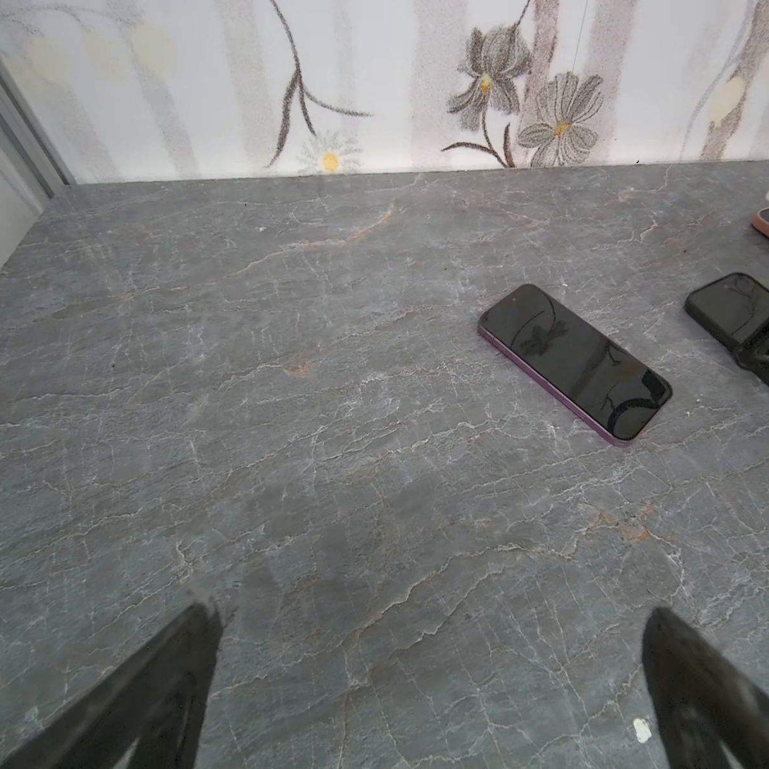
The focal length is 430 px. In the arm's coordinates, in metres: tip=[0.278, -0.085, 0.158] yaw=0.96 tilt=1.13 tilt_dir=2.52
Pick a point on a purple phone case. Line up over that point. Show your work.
Purple phone case: pixel (483, 332)
Spot straight below the gripper: (412, 691)
Offset right in the picture ≈ 0.054 m
Offset up in the picture ≈ 0.226 m
Picture right, in the arm's axes = (cos(yaw), sin(yaw)) = (cos(0.96), sin(0.96)) = (0.574, 0.819)
Picture up, in the arm's axes = (-sin(yaw), cos(yaw)) = (-0.819, 0.574)
Move = offset right × picture right + offset up × picture up = 0.054 × (0.574, 0.819) + 0.226 × (-0.819, 0.574) = (-0.154, 0.174) m
Goal = tip + move = (0.278, -0.085) + (-0.154, 0.174) = (0.124, 0.089) m
Length of the move = √((-0.154)² + 0.174²) = 0.232 m
Lined up to begin with (within 0.02 m)? 0.232 ≥ 0.02, so no
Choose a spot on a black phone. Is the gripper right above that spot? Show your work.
Black phone: pixel (615, 393)
Spot straight below the gripper: (412, 691)
Offset right in the picture ≈ 0.146 m
Offset up in the picture ≈ 0.168 m
Picture right, in the arm's axes = (cos(yaw), sin(yaw)) = (cos(0.96), sin(0.96)) = (0.574, 0.819)
Picture up, in the arm's axes = (-sin(yaw), cos(yaw)) = (-0.819, 0.574)
Move = offset right × picture right + offset up × picture up = 0.146 × (0.574, 0.819) + 0.168 × (-0.819, 0.574) = (-0.054, 0.216) m
Goal = tip + move = (0.278, -0.085) + (-0.054, 0.216) = (0.224, 0.131) m
Length of the move = √((-0.054)² + 0.216²) = 0.223 m
Lined up (within 0.02 m)? 0.223 ≥ 0.02, so no
